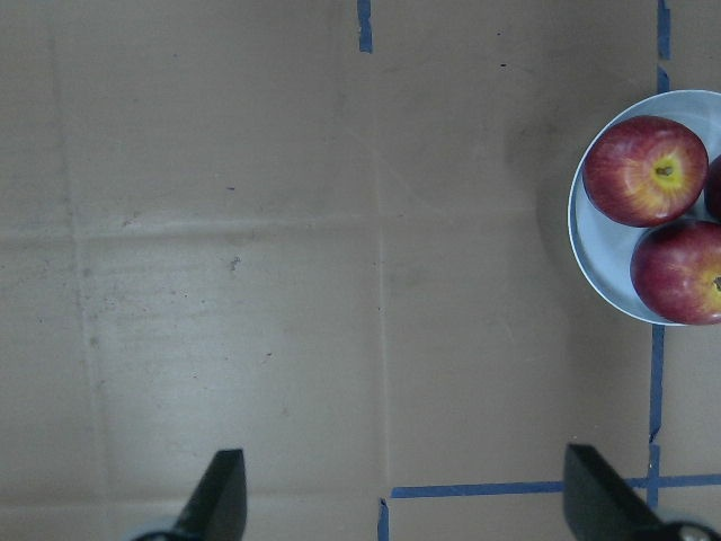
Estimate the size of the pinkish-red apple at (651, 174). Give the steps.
Physical size ≈ 7.7 cm
Edge pixels: (594, 145), (697, 197)
Size in pixels = √((697 - 594)² + (197 - 145)²) = 115 px
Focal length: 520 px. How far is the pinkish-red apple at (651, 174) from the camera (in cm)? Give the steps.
Distance from the camera = focal length · physical size / size in pixels = 520 · 7.7 / 115 = 34.8 cm
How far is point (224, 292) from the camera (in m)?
0.437
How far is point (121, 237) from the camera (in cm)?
43.2
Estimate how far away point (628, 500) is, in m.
0.114
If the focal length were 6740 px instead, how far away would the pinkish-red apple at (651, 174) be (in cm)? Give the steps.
Distance from the camera = focal length · physical size / size in pixels = 6740 · 7.7 / 115 = 451.3 cm
